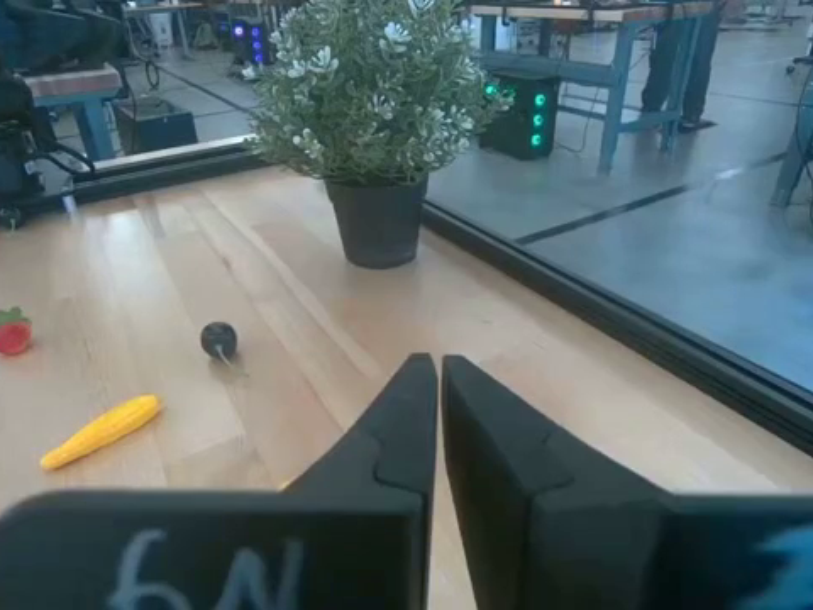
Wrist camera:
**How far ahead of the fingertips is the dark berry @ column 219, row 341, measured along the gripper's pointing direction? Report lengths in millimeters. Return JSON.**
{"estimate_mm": 245}

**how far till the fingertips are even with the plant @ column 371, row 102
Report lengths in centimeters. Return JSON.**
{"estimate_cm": 29}

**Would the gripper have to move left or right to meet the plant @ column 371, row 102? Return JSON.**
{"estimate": "left"}

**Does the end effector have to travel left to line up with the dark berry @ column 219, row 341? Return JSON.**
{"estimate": true}

